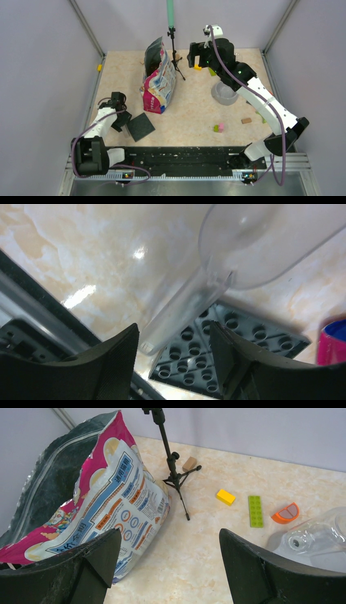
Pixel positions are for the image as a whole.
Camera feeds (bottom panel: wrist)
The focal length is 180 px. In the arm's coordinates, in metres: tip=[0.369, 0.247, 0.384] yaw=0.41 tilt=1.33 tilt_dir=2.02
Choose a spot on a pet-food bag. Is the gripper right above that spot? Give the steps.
Pet-food bag: at (117, 494)
Where the gripper would land: (189, 575)
Gap right in the picture ~ -0.113 m
Gap up in the picture ~ 0.114 m
Picture right, in the arm's axes = (cos(yaw), sin(yaw)) = (cos(0.41), sin(0.41)) = (0.917, 0.399)
Picture up, in the arm's axes = (-sin(yaw), cos(yaw)) = (-0.399, 0.917)
Move = gap right * picture right + gap up * picture up = -0.113 * (0.917, 0.399) + 0.114 * (-0.399, 0.917) = (-0.149, 0.059) m
Goal = tip + move = (0.369, 0.247) + (-0.149, 0.059) = (0.220, 0.306) m
Distance to move = sqrt((-0.149)**2 + 0.059**2) = 0.160 m
Lined up (within 0.02 m)? 0.160 >= 0.02, so no
